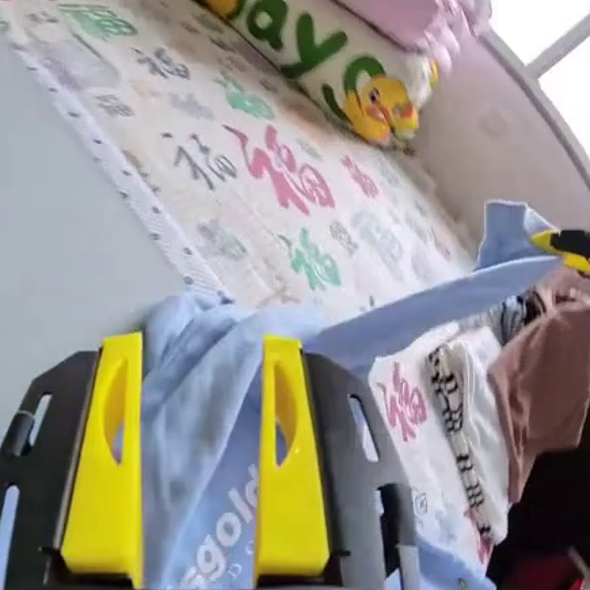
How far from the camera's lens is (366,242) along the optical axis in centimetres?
83.8

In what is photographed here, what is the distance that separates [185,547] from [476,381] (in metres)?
0.677

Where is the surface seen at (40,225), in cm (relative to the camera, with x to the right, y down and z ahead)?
(-26.6, -8.1, 34.0)

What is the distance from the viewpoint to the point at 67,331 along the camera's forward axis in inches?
12.15

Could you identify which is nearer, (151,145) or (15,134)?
(15,134)

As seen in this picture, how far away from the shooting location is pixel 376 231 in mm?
910

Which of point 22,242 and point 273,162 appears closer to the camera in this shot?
point 22,242

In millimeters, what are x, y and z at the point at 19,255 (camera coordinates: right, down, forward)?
(-269, -45, 309)

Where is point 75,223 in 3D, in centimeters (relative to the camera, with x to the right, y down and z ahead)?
(-24.1, -8.6, 37.4)

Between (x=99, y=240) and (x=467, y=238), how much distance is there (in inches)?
61.81

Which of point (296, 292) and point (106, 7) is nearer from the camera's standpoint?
point (296, 292)

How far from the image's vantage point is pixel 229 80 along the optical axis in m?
0.854

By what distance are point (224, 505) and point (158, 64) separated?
0.820 meters

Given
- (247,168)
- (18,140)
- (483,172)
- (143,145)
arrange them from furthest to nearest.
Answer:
(483,172), (247,168), (143,145), (18,140)

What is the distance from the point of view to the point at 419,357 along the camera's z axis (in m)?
0.747

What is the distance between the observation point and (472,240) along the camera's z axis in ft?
5.354

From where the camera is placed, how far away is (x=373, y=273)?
783 millimetres

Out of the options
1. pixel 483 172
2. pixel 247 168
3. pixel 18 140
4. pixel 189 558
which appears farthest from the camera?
pixel 483 172

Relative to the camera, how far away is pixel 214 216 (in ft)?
1.789

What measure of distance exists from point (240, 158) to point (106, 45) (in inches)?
15.06

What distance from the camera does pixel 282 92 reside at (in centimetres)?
104.8

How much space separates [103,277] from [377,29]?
3.529ft

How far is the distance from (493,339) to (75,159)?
0.961 m
